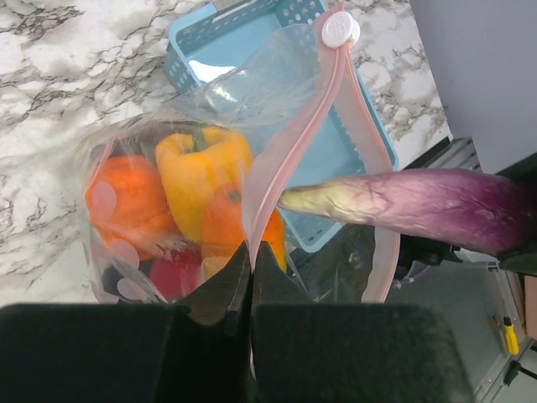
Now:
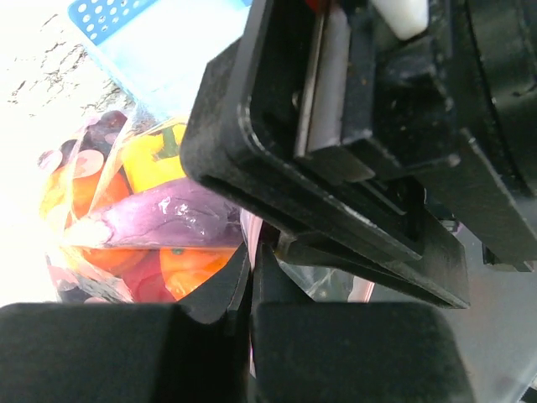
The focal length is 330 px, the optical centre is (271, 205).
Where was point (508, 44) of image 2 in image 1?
out of view
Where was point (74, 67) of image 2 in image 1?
[148, 76]
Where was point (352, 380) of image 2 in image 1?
on the gripper
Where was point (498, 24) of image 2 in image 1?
out of view
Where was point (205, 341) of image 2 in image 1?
on the gripper
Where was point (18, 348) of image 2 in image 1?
on the gripper
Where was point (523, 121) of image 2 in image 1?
out of view
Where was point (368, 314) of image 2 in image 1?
on the gripper
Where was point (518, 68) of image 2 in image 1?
out of view
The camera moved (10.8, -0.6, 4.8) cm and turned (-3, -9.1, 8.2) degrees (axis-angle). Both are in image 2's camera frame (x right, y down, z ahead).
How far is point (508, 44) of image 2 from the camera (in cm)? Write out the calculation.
Same point in image 1: out of view, so can't triangulate
Depth by eye ≈ 5.0 cm
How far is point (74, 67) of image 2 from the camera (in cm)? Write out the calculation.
Same point in image 1: (148, 76)
Lens distortion: small
With the camera's turn undone = (148, 76) rotated by (3, 9.1, -8.2) degrees = (185, 77)
Parallax in x = 185 - 74 = 111 px
Pixels from centre = 185 - 271 = -86 px
Depth = (focal length · move right - pixels from centre · move ahead) / parallax = (330 · 10.8 - (-86) · 4.8) / 111 = (3564 - (-412.8)) / 111 = 3976.8 / 111 = 35.8 cm
